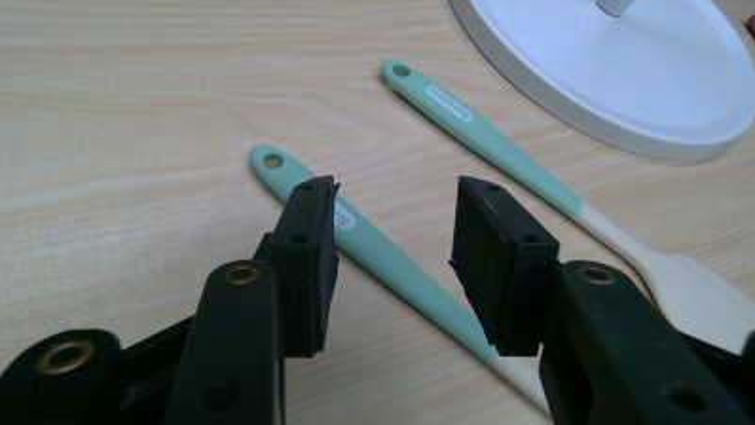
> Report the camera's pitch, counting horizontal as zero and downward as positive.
Approximately 59 degrees
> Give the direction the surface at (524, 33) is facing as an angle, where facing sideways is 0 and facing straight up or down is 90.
Approximately 89 degrees
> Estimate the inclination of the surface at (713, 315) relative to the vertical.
Approximately 89 degrees
